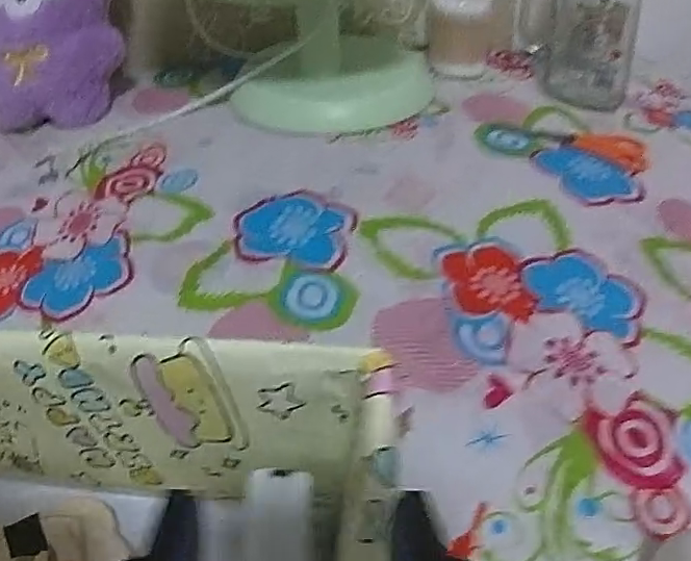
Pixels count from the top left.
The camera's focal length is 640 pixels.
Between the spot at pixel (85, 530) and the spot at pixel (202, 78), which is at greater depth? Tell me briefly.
The farther one is the spot at pixel (202, 78).
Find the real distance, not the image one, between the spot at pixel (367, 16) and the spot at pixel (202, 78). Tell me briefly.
approx 17.3 cm
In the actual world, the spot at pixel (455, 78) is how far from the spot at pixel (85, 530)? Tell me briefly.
They're about 48.3 cm apart.
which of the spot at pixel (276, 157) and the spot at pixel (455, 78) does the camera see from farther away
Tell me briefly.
It's the spot at pixel (455, 78).
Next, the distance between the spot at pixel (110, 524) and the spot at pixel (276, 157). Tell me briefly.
approx 30.0 cm
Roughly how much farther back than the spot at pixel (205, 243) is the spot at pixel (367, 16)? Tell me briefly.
Approximately 21.4 cm.
